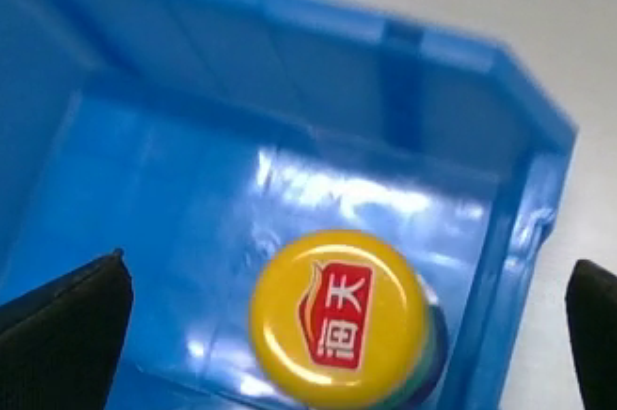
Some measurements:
the blue bin seen at (68,98) distance along gripper axis = 0.17 m
lateral gap to the blue bin seen at (68,98) = left: 0.14 m
the slim yellow-capped bottle seen at (348,339) distance from viewpoint = 0.13 m
